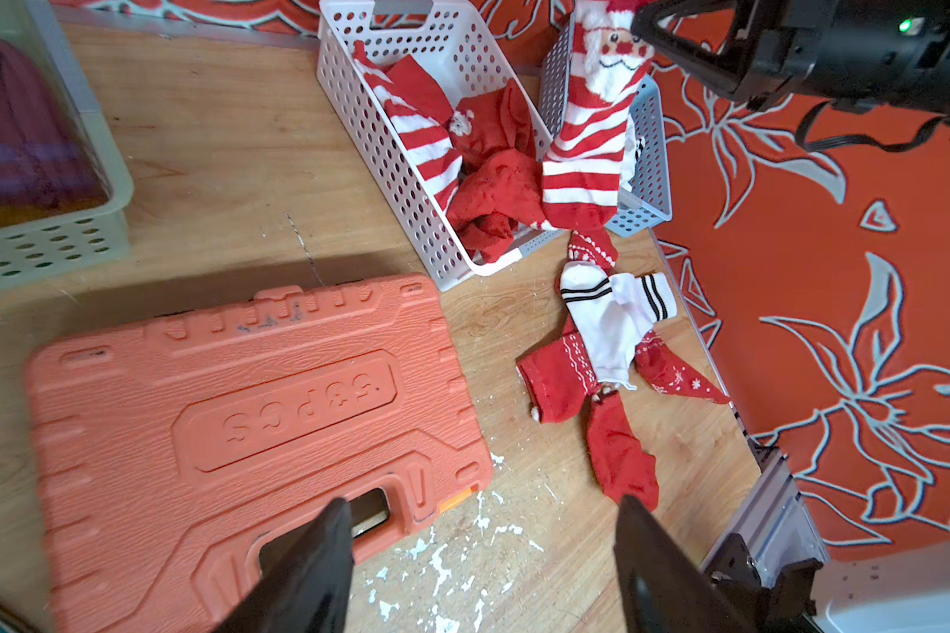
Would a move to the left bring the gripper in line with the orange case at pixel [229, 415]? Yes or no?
Yes

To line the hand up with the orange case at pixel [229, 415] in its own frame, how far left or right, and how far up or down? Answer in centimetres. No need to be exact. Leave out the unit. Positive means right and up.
-16, -9

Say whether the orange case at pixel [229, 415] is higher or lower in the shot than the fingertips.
Higher

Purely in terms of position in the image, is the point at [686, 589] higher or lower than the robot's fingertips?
Lower

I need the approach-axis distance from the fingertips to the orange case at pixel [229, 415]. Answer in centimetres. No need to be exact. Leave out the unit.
13

